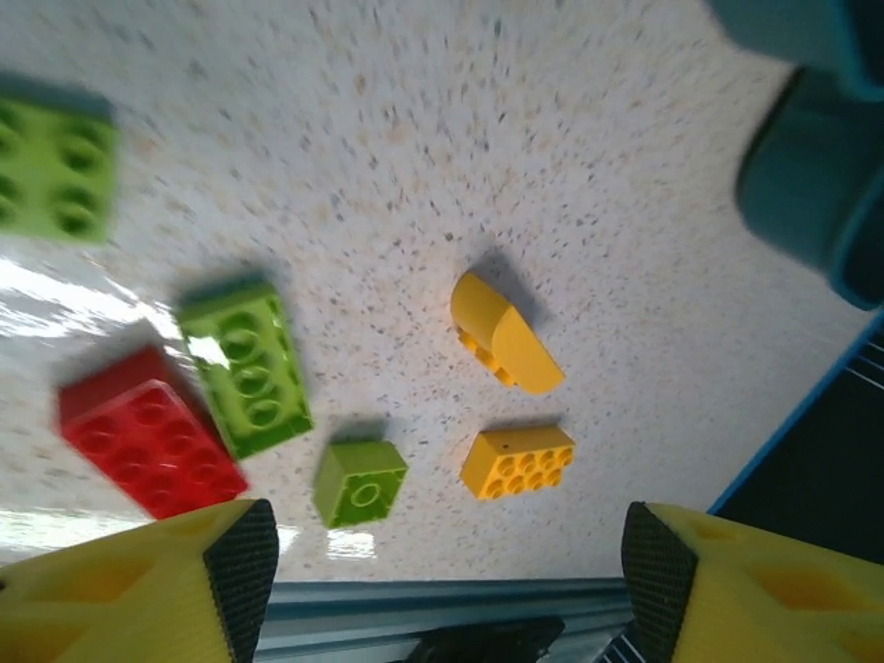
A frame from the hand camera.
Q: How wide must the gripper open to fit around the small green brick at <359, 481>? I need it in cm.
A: 3.9 cm
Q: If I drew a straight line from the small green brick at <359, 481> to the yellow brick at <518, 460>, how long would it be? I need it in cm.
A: 9.7 cm
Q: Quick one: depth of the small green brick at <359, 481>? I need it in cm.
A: 23.1 cm
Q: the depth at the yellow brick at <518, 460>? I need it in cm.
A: 29.1 cm
